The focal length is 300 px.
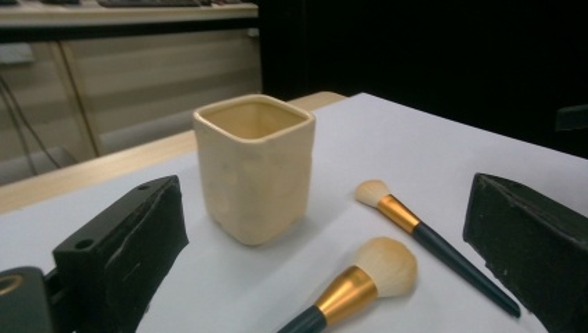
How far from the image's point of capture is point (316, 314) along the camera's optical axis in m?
0.200

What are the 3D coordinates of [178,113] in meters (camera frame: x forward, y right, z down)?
(1.542, -0.596, -0.276)

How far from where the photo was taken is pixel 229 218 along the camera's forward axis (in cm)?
25.8

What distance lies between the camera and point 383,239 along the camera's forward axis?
0.808 ft

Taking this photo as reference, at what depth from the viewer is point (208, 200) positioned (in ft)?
0.901

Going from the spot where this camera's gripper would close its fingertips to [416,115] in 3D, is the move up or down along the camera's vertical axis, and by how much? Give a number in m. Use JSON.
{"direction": "up", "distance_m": 0.103}

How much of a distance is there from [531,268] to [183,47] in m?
1.591

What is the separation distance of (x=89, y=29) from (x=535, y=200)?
105.7cm

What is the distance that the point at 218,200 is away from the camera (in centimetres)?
25.8

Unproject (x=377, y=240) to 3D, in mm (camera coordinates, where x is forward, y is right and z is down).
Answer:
(245, 68, 60)

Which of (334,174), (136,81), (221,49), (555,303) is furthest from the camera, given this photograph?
(221,49)

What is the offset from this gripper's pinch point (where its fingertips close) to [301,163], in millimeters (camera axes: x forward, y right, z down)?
(140, -4, -11)

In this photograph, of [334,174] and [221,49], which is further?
[221,49]

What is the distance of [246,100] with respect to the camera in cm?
28.1

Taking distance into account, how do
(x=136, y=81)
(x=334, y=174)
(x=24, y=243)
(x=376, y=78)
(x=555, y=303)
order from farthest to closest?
(x=136, y=81) > (x=376, y=78) > (x=334, y=174) > (x=24, y=243) > (x=555, y=303)

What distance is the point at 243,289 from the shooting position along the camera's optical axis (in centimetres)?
23.3

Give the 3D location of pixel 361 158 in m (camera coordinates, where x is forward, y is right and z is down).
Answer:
(0.415, 0.092, -0.011)

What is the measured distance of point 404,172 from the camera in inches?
15.38

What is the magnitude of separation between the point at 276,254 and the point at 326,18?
1057 mm

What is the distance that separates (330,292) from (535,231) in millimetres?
167

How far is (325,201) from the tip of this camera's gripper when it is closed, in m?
0.220

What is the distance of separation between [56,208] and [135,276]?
0.304 m

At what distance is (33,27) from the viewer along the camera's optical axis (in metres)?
0.745

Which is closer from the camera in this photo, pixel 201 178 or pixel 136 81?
pixel 201 178

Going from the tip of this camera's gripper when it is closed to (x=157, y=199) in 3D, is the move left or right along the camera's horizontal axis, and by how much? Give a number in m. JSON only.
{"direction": "left", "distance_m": 0.045}

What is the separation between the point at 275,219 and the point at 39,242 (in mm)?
207
